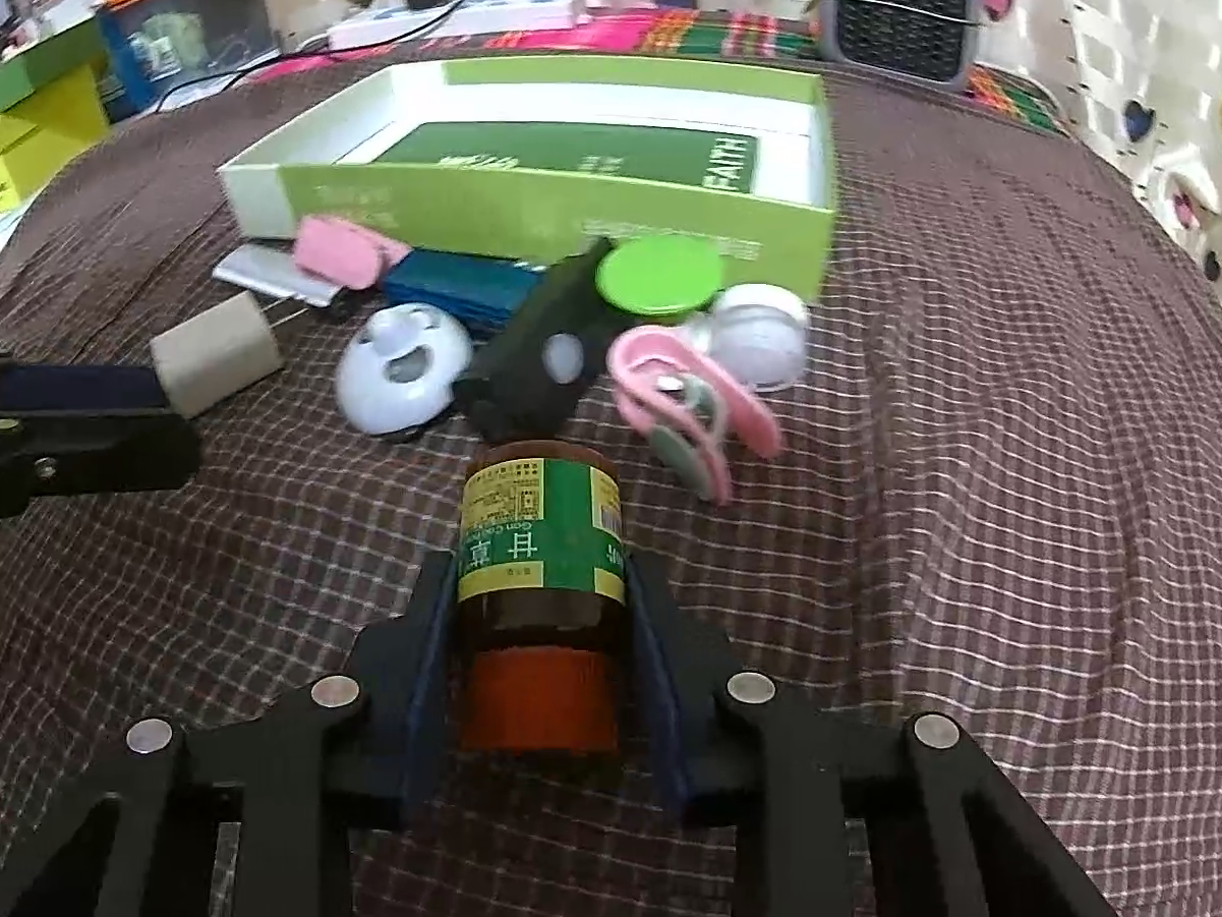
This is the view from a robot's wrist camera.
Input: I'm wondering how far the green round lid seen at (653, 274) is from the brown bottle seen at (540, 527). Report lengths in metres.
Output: 0.083 m
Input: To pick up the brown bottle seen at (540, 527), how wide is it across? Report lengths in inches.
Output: 1.1 in
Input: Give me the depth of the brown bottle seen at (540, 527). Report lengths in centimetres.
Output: 10.5 cm
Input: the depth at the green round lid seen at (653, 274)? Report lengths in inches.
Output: 6.3 in
